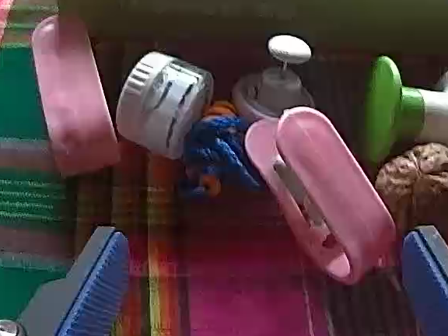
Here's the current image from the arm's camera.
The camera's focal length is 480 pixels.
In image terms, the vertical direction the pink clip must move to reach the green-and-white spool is up.
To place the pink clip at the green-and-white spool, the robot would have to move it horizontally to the right in the image.
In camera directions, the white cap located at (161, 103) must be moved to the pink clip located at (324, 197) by 4.2 centimetres right, 2.3 centimetres down and 1.0 centimetres back.
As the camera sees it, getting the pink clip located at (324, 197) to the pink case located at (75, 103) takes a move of 6.6 centimetres left, 2.3 centimetres up and 0.6 centimetres forward.
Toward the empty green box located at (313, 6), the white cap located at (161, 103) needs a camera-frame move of 4.4 centimetres right, 3.3 centimetres up and 3.5 centimetres forward.
